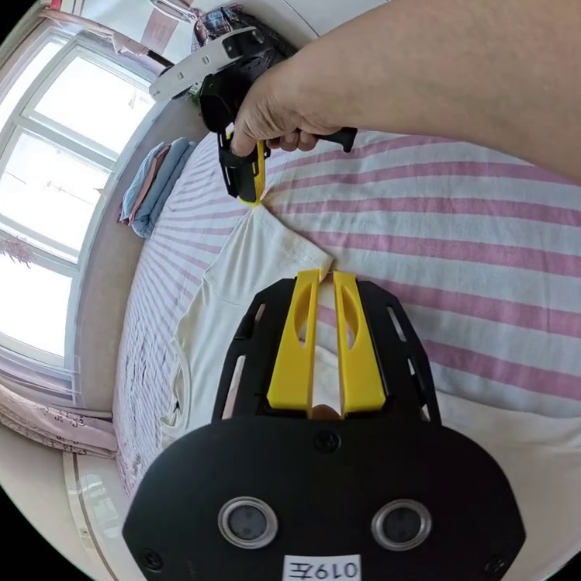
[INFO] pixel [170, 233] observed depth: 0.828 metres.
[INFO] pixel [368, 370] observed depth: 0.071 metres.
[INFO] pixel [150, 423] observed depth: 0.646 metres.
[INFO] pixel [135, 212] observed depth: 1.143 metres.
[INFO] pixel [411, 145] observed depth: 0.180 metres.
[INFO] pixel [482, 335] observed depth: 0.116 metres.
